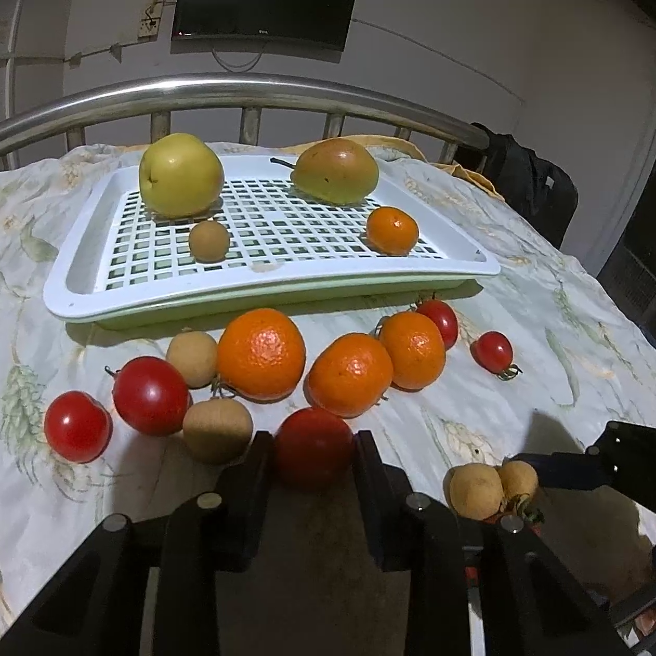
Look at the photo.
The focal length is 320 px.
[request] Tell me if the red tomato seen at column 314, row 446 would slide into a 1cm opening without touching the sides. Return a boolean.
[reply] false
